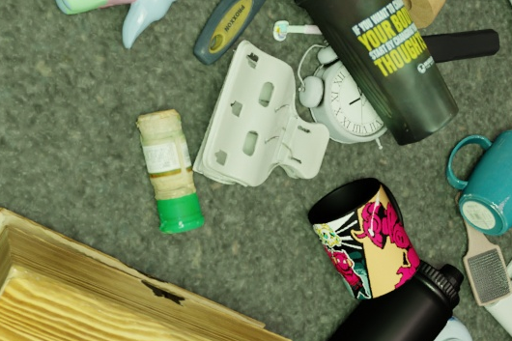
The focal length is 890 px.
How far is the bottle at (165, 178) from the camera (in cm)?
81.5
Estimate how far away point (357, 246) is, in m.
0.887
